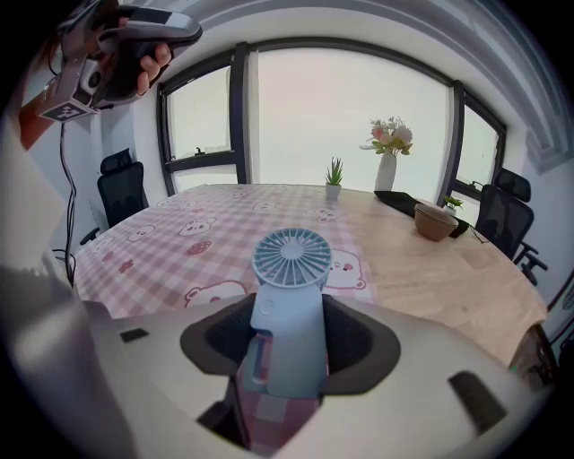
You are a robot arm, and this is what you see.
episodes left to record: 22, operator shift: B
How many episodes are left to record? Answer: There are 22 episodes left to record.
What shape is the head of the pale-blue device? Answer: Round
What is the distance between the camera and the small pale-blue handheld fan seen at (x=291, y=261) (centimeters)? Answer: The depth is 10.3 centimeters.
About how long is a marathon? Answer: A marathon is about 42.2 kilometres long.
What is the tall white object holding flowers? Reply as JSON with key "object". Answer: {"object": "vase"}
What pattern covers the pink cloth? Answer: Checks with cartoon bears
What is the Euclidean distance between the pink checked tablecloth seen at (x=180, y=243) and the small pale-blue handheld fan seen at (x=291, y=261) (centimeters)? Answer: approx 24.0 centimeters
